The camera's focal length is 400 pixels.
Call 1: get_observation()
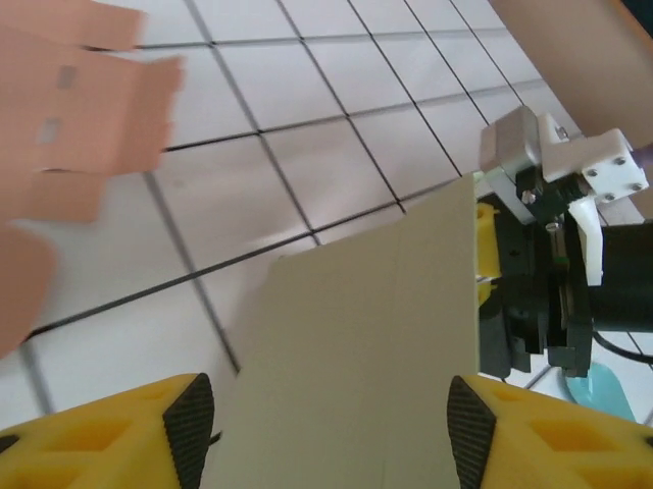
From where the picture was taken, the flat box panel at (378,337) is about 176 millimetres away.
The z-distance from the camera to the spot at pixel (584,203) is 164 millimetres.
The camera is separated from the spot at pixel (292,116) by 368 millimetres.
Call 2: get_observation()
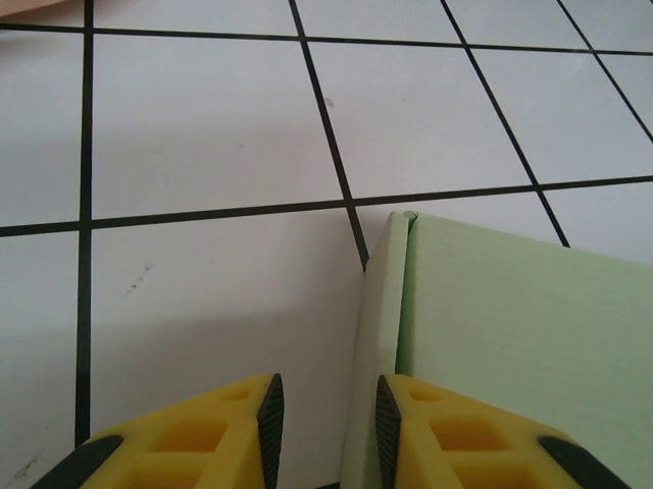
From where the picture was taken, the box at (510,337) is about 112 millimetres away.
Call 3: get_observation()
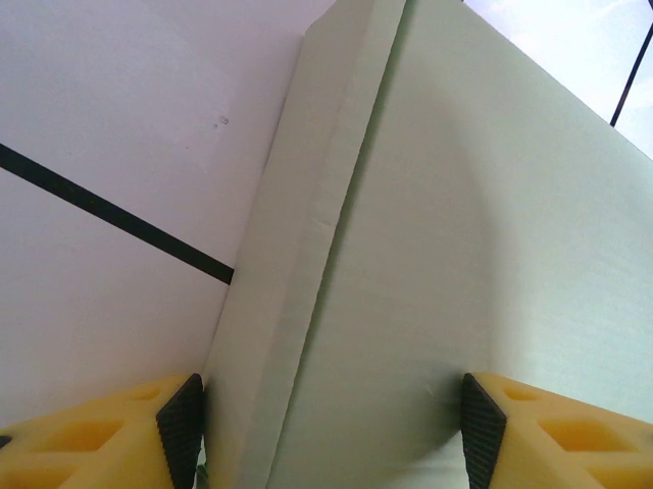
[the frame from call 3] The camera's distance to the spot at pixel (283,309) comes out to 71 millimetres.
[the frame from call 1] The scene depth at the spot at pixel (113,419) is 71 millimetres.
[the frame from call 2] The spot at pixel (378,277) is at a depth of 125 millimetres.
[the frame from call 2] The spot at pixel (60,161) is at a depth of 150 millimetres.
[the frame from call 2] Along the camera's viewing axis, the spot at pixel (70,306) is 129 millimetres out.
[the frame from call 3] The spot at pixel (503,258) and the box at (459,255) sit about 15 millimetres from each other.
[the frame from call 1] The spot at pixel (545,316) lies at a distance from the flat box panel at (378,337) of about 83 millimetres.
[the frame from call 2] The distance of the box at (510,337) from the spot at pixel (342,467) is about 64 millimetres.
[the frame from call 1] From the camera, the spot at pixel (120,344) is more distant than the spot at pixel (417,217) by 42 millimetres.
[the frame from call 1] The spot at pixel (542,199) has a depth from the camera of 165 millimetres.
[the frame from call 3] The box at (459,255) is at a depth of 90 millimetres.
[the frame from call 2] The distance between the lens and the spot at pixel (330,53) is 208 millimetres.
